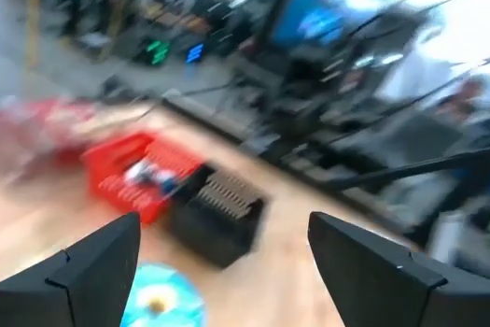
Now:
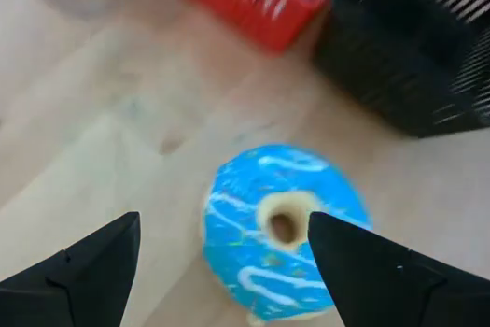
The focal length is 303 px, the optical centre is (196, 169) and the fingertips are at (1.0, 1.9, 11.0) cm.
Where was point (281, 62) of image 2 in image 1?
[148, 231]
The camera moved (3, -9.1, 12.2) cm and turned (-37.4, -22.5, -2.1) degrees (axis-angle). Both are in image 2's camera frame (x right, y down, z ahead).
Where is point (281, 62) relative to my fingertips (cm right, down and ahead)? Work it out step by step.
Match in image 1: (148, 231)
Lens distortion: small
With the camera's turn undone = (148, 231) rotated by (37.4, 22.5, 2.1) degrees = (276, 19)
Parallax in y = 19 - 62 = -43 px
Pixels from centre = 19 - 169 = -150 px
Depth = (focal length * move down - pixels from centre * move ahead) / parallax = (303 * (-9.1) - (-150) * 12.2) / (-43) = (-2757.3 - (-1830)) / (-43) = -927.3 / (-43) = 21.6 cm
Right of the camera = (x - centre x) * depth / focal length = (281 - 196) * 21.6 / 303 = 6.1 cm
Down from the camera = (y - centre y) * depth / focal length = (62 - 169) * 21.6 / 303 = -7.6 cm
From the fingertips = (right, down, depth) - fingertips = (6.1, -7.6, 21.6) - (1.0, 1.9, 11.0) = (5.1, -9.5, 10.6) cm
Between the fingers? no
